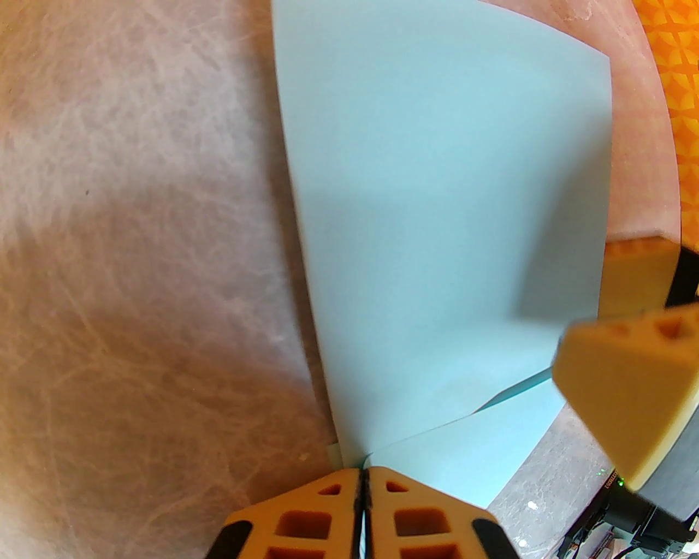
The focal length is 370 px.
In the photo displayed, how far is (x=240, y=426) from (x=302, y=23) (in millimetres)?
88

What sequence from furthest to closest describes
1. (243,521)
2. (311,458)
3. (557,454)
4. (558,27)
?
(557,454)
(558,27)
(311,458)
(243,521)

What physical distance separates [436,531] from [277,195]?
0.079 meters

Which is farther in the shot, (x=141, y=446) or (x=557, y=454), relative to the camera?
(x=557, y=454)

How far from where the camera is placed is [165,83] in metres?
0.054

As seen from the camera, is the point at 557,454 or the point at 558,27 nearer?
the point at 558,27

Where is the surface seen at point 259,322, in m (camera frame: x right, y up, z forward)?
(-0.018, -0.006, 0.072)

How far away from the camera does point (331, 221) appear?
74mm

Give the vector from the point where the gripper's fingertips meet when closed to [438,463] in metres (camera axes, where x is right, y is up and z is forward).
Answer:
(0.034, -0.009, 0.015)

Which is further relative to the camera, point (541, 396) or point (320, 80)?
point (541, 396)

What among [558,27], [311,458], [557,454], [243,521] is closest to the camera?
[243,521]

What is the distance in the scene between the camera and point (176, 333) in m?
0.064

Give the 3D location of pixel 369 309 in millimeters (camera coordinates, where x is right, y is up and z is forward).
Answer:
(4, -4, 82)

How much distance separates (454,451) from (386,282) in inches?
2.62

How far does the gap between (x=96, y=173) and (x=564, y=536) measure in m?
0.422

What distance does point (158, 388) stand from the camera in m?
0.063

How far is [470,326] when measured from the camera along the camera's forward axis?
0.321 ft

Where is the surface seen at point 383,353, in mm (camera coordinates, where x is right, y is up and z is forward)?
(8, -14, 86)

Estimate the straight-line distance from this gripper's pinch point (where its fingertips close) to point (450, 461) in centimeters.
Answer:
4.4

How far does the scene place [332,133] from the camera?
0.229 ft

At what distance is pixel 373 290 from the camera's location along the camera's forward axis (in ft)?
0.265

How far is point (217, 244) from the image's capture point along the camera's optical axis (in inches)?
2.57

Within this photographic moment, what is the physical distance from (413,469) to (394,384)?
35mm

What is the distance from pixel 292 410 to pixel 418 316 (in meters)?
0.037

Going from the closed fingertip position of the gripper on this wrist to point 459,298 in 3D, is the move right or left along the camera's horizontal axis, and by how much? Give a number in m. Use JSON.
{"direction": "right", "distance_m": 0.034}

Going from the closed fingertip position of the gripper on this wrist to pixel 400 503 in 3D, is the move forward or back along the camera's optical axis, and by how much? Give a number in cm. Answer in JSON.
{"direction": "back", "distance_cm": 2.3}

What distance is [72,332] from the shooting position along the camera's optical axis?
0.052 metres
